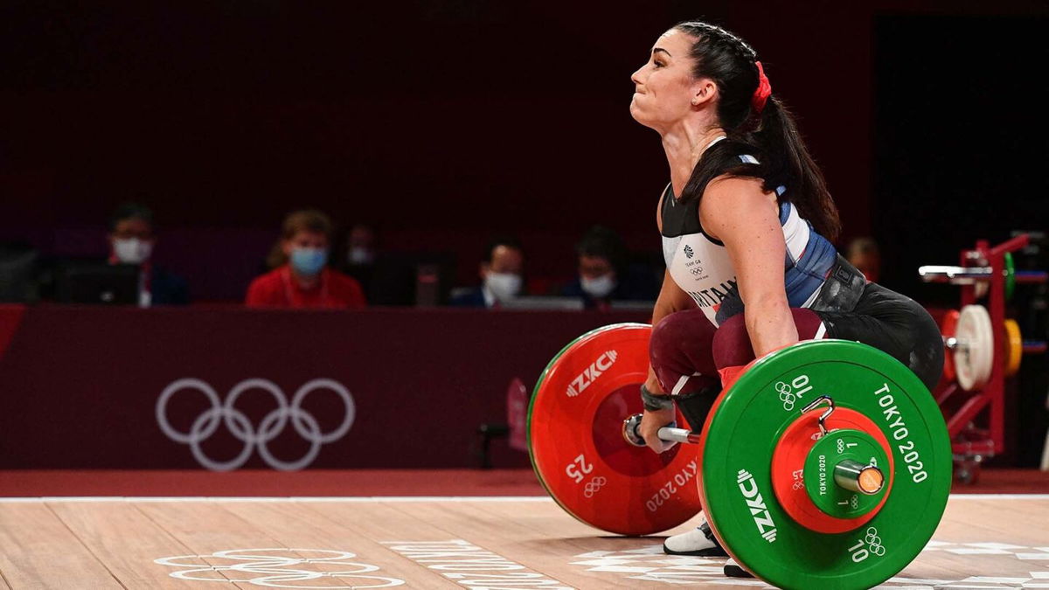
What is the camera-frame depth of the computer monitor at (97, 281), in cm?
1222.3
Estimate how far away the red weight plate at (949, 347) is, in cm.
1144.5
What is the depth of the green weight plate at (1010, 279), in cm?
1140.6
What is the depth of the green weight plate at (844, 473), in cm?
557.2
